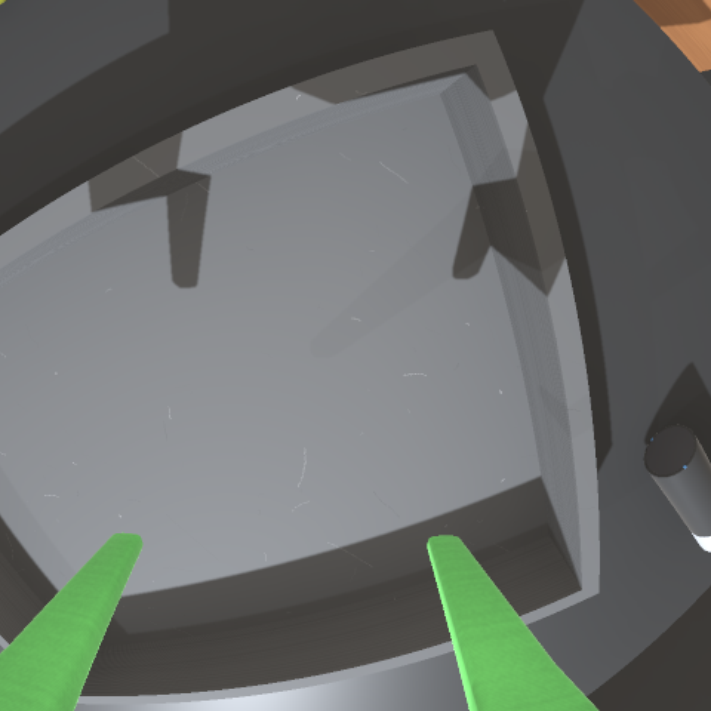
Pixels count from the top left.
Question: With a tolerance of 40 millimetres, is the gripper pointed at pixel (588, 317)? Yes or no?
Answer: No

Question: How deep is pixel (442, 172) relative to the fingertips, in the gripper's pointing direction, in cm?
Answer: Approx. 4.0 centimetres

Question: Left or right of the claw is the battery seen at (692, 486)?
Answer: Right

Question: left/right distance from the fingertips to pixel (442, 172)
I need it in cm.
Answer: Right 3.8 centimetres

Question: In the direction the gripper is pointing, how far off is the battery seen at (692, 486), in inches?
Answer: Approx. 1.0 inches

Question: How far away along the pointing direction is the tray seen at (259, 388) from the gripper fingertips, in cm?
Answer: Approx. 4.0 centimetres

